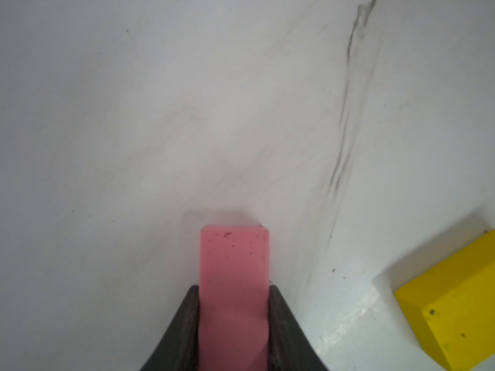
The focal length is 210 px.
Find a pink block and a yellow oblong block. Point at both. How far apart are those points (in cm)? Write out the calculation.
Pink block: pixel (233, 331), depth ≈ 8.5 cm
Yellow oblong block: pixel (466, 305), depth ≈ 8.5 cm
Difference across the image ≈ 9.6 cm
Depth difference = 8.5 − 8.5 = 0.0 cm
Straight-line distance = √(difference across the image² + depth difference²) = √(9.6² + 0.0²) = 9.6 cm
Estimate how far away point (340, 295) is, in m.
0.098
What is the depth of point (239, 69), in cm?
10.5
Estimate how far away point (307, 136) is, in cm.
10.3
